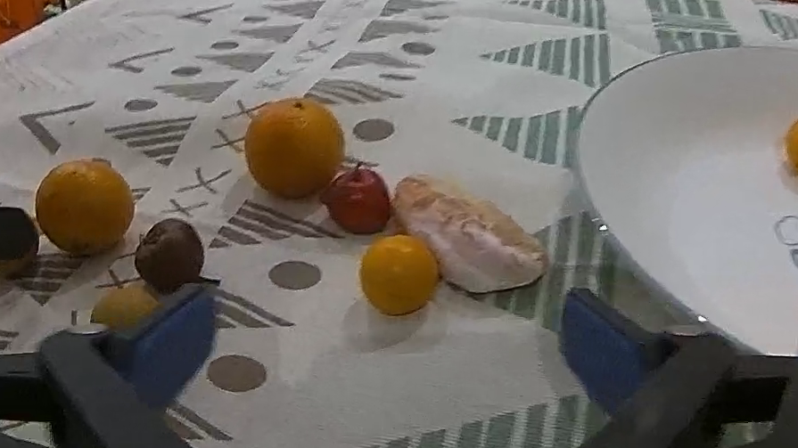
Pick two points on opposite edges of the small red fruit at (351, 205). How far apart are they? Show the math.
True span ≈ 2.4 cm
Opposite edges: (331, 216), (388, 188)
Apparent span = √((388 − 331)² + (216 − 188)²) = 64 px
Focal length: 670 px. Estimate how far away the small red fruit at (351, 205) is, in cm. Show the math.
Depth = focal length × true span ÷ apparent span = 670 × 2.4 ÷ 64 = 25.1 cm
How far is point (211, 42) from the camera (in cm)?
41.7
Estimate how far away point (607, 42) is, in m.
0.37
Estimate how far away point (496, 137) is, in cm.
28.8
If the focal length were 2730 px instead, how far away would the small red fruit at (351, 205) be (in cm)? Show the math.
Depth = focal length × true span ÷ apparent span = 2730 × 2.4 ÷ 64 = 102.4 cm
